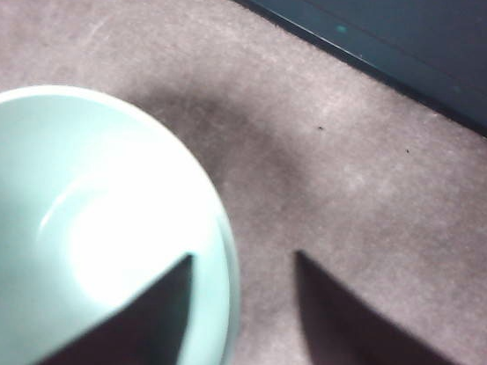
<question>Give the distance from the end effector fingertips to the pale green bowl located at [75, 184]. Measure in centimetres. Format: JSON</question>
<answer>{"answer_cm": 8.2}</answer>
